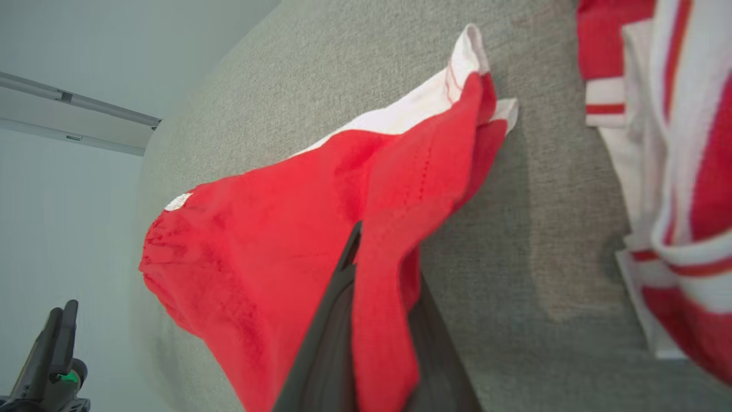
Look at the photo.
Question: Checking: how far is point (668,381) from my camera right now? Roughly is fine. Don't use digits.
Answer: Eight centimetres

